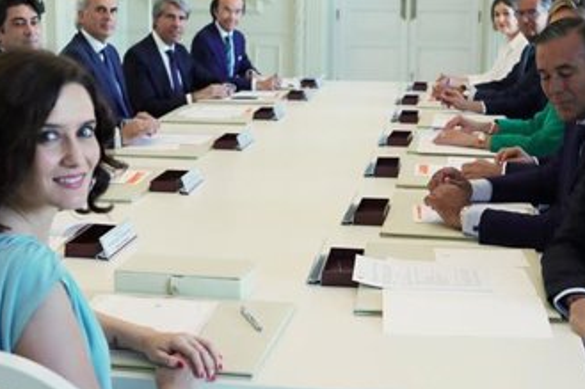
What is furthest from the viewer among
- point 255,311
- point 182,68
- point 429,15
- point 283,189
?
point 429,15

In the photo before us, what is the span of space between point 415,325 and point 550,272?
0.34 m

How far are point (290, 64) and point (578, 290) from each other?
819 cm

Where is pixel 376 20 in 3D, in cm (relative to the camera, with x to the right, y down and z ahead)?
(77, -161, 1016)

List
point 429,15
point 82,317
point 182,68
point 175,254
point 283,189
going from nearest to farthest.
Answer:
point 82,317 < point 175,254 < point 283,189 < point 182,68 < point 429,15

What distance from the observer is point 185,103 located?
5508 millimetres

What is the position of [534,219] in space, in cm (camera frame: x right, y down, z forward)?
(54, 5, 245)

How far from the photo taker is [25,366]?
111 cm

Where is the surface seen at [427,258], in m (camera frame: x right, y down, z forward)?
(0.28, 0.13, 2.29)

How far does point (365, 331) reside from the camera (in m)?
1.85

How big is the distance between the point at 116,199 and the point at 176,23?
9.48ft

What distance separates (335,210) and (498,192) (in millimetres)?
464

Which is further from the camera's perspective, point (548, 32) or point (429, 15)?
point (429, 15)

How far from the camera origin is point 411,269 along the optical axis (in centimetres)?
220

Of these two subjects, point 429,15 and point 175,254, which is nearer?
point 175,254

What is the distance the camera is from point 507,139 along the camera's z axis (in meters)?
3.82

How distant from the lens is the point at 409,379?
5.36 ft

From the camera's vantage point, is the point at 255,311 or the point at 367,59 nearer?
the point at 255,311

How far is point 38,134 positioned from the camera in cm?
145

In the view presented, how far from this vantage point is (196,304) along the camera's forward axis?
1.91m

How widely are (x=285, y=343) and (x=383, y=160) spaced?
172 cm

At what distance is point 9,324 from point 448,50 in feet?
29.7

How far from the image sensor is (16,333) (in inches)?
53.4
